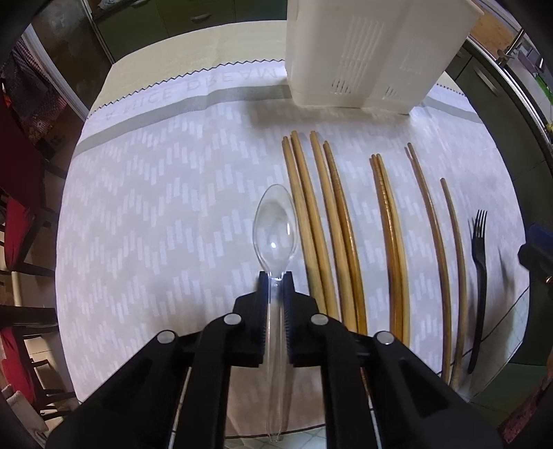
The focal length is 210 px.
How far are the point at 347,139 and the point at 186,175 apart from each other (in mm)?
131

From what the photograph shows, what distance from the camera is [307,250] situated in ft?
0.440

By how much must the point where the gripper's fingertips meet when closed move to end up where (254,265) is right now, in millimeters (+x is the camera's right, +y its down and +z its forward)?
(-12, -11, 2)

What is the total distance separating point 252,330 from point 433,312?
0.483ft

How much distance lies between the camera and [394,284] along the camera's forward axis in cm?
12.9

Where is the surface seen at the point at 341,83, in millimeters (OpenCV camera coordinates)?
(54, -116, 137)

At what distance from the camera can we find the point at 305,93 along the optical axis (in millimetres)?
150

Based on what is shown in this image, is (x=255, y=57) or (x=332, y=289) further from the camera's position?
(x=255, y=57)

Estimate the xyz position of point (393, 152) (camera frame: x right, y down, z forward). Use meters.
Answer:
(0.104, -0.066, 0.157)

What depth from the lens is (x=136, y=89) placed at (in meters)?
0.179

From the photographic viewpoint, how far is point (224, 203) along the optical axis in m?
0.142

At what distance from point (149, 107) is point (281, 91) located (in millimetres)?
137

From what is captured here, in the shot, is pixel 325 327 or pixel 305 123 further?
pixel 305 123

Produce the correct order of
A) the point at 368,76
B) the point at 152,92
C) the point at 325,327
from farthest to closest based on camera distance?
the point at 152,92, the point at 368,76, the point at 325,327

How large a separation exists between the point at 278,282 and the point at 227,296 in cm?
3.4

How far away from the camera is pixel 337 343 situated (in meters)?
0.066

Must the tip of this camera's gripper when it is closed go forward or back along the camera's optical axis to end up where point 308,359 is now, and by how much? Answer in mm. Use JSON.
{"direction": "back", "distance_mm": 64}

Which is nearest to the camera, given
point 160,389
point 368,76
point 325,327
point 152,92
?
point 160,389

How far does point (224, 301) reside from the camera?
0.126 metres

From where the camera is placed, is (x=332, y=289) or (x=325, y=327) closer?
(x=325, y=327)

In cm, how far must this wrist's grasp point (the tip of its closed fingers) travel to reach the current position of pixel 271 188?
6.3

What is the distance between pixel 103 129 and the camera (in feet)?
0.537

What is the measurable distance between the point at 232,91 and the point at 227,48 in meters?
0.106

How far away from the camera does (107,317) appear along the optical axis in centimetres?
11.8

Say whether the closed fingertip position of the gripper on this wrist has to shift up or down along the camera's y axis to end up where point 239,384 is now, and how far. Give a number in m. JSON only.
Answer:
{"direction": "down", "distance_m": 0.070}

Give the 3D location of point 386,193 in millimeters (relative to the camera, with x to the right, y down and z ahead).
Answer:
(86, -26, 145)

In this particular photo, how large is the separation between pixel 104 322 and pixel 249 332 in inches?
5.42
